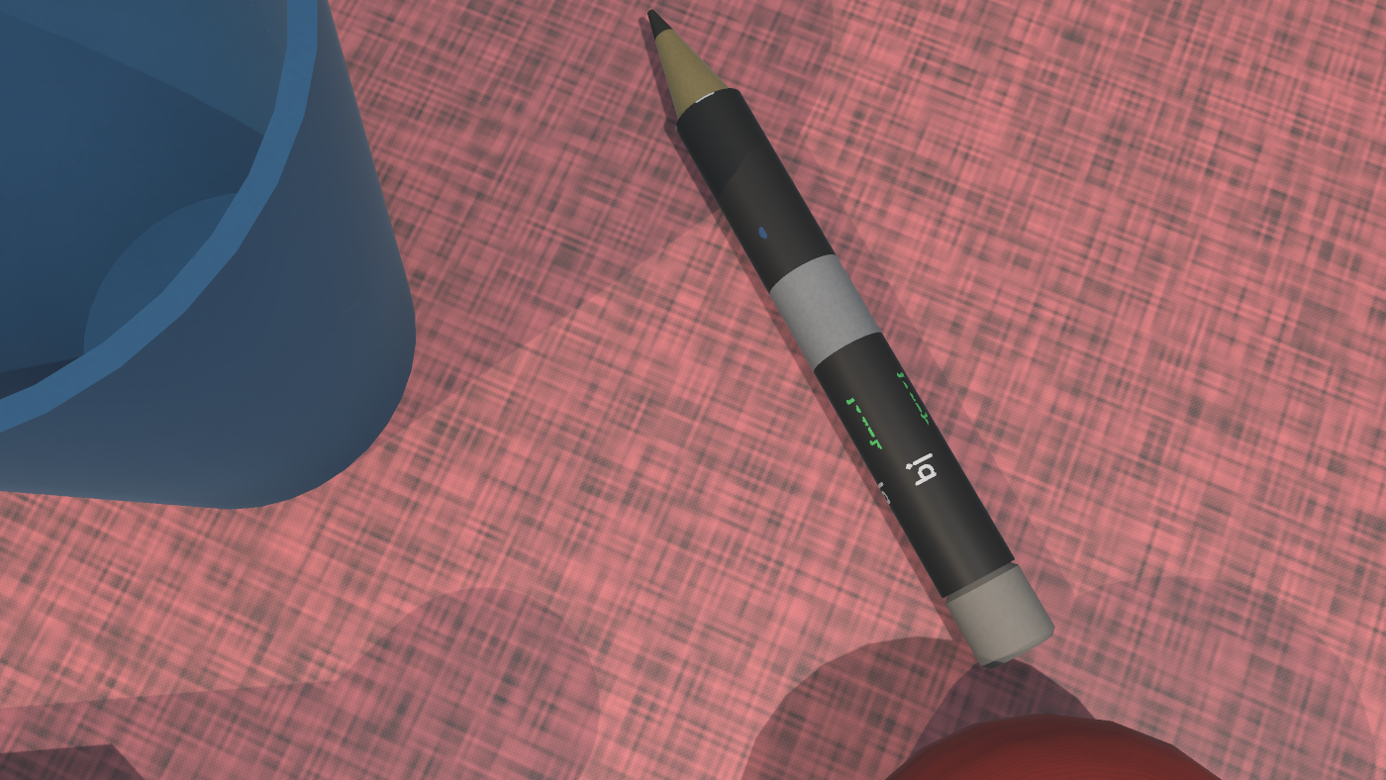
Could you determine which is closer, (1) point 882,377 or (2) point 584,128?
(1) point 882,377

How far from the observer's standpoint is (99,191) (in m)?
0.201

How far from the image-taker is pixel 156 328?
0.363 feet

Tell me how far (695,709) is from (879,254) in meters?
0.086

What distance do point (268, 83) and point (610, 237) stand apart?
0.064 metres

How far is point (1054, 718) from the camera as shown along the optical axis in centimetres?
16.1

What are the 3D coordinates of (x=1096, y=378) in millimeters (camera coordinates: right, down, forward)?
(71, -2, 210)

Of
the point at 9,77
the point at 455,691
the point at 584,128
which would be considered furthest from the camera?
the point at 584,128

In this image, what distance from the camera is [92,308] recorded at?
211 mm

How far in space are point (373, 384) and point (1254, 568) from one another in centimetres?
14.8

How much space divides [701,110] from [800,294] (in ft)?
0.124

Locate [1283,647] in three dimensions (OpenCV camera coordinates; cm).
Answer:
(9.7, 4.3, 19.8)

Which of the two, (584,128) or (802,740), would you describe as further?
(584,128)

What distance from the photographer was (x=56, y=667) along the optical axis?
19.9 cm

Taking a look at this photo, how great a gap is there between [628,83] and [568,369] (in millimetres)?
57

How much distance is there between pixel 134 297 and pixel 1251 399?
0.643 feet

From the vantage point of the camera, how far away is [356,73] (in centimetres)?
22.7

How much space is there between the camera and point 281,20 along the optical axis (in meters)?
0.157

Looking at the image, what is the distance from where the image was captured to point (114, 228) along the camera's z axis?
0.684 feet

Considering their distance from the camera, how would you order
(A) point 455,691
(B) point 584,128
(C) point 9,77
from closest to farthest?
(C) point 9,77 < (A) point 455,691 < (B) point 584,128

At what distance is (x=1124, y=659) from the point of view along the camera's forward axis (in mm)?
198

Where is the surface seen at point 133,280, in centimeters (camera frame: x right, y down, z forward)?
(-9.9, -1.9, 21.2)

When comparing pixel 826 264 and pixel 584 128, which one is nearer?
pixel 826 264
